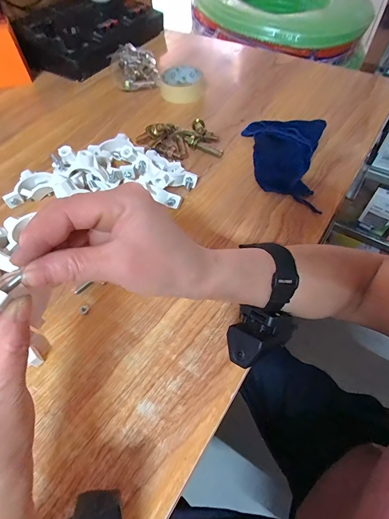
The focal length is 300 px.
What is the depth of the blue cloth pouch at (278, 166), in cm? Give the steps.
Endpoints: (319, 119), (319, 214)
Physical span ≈ 13.9 cm
Span in the image = 214 − 119 = 95 px
Depth = focal length × physical span / span in the image = 300 × 13.9 / 95 = 43.9 cm
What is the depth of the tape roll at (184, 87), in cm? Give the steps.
Endpoints: (159, 84), (204, 84)
Physical span ≈ 8.7 cm
Span in the image = 204 − 159 = 45 px
Depth = focal length × physical span / span in the image = 300 × 8.7 / 45 = 58.0 cm
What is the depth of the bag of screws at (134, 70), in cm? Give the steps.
Endpoints: (111, 64), (157, 64)
Physical span ≈ 9.5 cm
Span in the image = 157 − 111 = 46 px
Depth = focal length × physical span / span in the image = 300 × 9.5 / 46 = 62.0 cm
